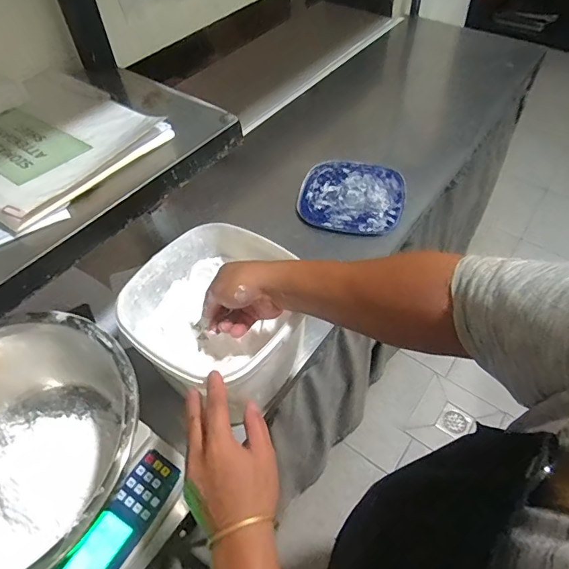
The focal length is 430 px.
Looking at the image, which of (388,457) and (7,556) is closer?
(7,556)

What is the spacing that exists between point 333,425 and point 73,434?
743mm

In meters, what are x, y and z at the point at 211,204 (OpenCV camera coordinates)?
(-0.159, -0.175, 0.936)

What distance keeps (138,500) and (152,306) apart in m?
0.24

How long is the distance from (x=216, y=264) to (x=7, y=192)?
0.29m

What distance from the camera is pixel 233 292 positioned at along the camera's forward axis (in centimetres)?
51.6

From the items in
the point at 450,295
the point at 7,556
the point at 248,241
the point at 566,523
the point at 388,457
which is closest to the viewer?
the point at 566,523

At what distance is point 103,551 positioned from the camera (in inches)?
20.83

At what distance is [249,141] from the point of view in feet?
3.38

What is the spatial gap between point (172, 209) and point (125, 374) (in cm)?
50.5

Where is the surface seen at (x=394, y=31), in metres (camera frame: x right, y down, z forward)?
(0.381, -0.872, 1.417)

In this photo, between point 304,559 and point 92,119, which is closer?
point 92,119

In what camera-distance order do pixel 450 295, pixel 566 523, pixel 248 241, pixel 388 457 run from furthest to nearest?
1. pixel 388 457
2. pixel 248 241
3. pixel 450 295
4. pixel 566 523

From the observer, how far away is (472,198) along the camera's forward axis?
133.7cm

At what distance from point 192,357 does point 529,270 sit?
41.1 cm

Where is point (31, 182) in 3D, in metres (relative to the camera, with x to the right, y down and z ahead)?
(-0.279, -0.114, 0.480)

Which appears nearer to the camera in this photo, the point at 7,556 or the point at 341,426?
the point at 7,556

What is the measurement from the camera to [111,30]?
0.73 meters

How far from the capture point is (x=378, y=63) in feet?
4.97

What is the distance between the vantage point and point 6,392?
23.79 inches

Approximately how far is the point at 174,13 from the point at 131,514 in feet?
2.70

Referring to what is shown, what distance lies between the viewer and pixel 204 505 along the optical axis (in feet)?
1.35

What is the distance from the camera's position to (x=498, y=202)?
1621 mm
